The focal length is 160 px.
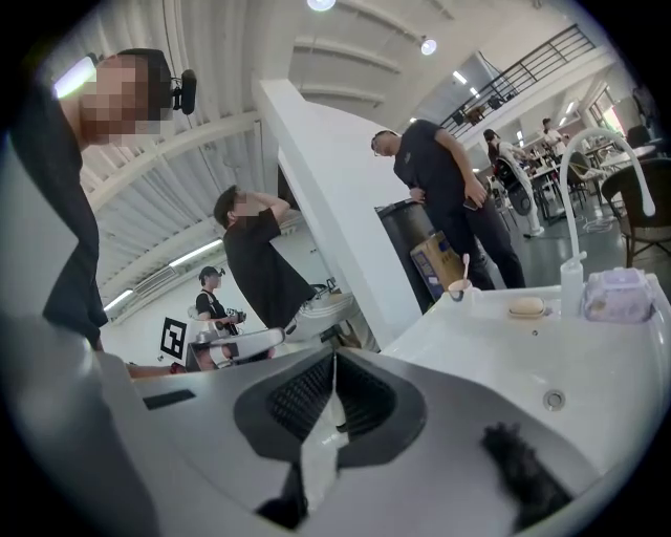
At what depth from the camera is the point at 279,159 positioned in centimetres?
165.0

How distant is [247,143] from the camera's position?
1.451m

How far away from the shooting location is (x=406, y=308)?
787 millimetres

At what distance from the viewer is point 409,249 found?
3.504 ft

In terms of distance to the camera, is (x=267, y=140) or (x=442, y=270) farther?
(x=267, y=140)

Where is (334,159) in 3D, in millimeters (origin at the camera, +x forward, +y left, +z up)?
(755, 13, 585)

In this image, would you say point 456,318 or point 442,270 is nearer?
point 456,318

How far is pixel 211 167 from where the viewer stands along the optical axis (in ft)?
4.756

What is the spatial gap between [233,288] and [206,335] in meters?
3.999

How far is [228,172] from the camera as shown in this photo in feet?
5.583

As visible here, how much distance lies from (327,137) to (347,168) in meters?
0.240

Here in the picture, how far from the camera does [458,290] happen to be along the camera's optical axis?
1.361 ft

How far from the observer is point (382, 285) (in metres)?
0.750

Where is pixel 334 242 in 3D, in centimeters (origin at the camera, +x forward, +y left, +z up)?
(82.5, 1.3, 13.5)

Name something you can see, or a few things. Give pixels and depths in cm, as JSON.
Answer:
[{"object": "toothbrush", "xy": [467, 264], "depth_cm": 43.9}]

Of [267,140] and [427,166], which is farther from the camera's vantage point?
[267,140]

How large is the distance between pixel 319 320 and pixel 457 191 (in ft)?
3.580

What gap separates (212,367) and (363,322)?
3.476 ft
